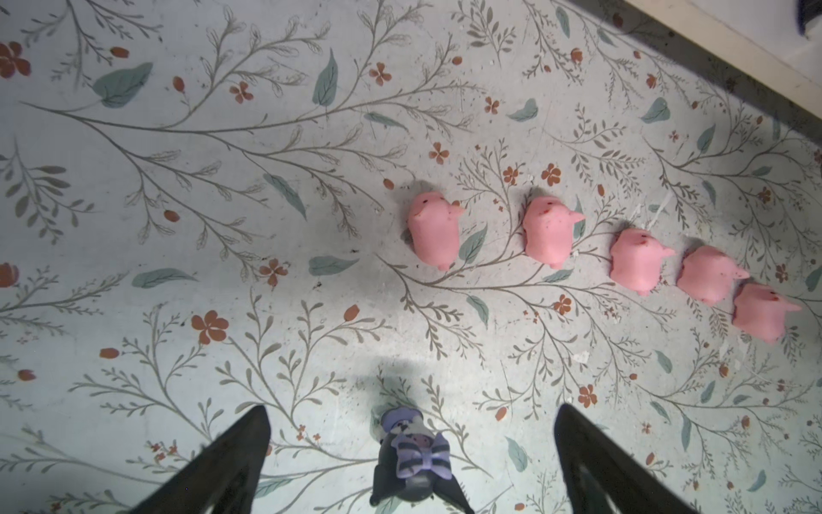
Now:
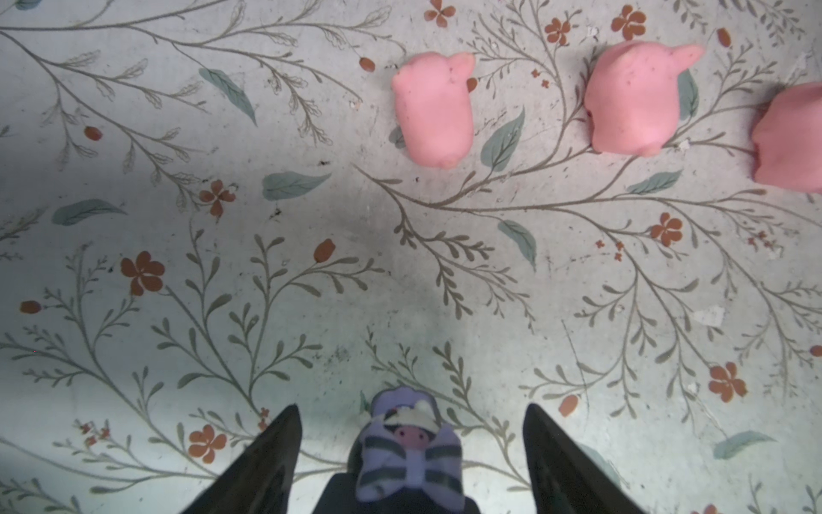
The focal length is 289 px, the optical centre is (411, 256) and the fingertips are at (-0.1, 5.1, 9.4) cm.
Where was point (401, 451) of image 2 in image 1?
[419, 449]
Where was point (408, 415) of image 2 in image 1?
[413, 427]
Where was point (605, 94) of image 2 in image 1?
[534, 228]
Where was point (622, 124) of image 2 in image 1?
[542, 250]
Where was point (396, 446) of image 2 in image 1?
[416, 447]
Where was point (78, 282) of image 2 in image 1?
[153, 333]
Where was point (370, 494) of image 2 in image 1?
[406, 473]
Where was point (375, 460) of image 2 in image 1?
[407, 455]
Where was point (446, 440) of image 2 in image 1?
[441, 442]
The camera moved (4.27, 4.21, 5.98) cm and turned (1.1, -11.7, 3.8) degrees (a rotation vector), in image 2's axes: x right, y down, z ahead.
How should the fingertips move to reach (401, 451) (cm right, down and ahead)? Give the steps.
In image 1: (419, 449)
Lens distortion: small
Without the rotation = (419, 449) rotated by (-1.1, 11.7, -3.8) degrees = (493, 461)
Disparity in x = 493 - 401 = 92 px
Pixels from centre = 493 - 411 = 82 px
Depth = (focal length * move right - pixels from centre * move ahead) / disparity = (289 * 4.27 - 82 * 5.98) / 92 = (1234.03 - 490.36) / 92 = 743.67 / 92 = 8.1 cm
Right of the camera: about -0.3 cm
Down from the camera: about 5.1 cm
Offset = (right, down, depth) - fingertips = (-0.3, 5.1, 8.1) - (-0.1, 5.1, 9.4) = (-0.2, 0.0, -1.3) cm
Would closing now pinch that exact spot? yes
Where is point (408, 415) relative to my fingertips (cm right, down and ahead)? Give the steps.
In image 1: (413, 427)
Lens distortion: small
Without the rotation = (413, 427) rotated by (-1.1, 11.7, -3.8) degrees = (485, 437)
Disparity in x = 485 - 408 = 77 px
Pixels from centre = 485 - 411 = 74 px
Depth = (focal length * move right - pixels from centre * move ahead) / disparity = (289 * 4.27 - 74 * 5.98) / 77 = (1234.03 - 442.52) / 77 = 791.51 / 77 = 10.3 cm
Right of the camera: about -0.1 cm
Down from the camera: about 5.3 cm
Offset = (right, down, depth) - fingertips = (-0.1, 5.3, 10.3) - (-0.1, 5.1, 9.4) = (0.0, 0.2, 0.9) cm
Would closing now pinch that exact spot? maybe
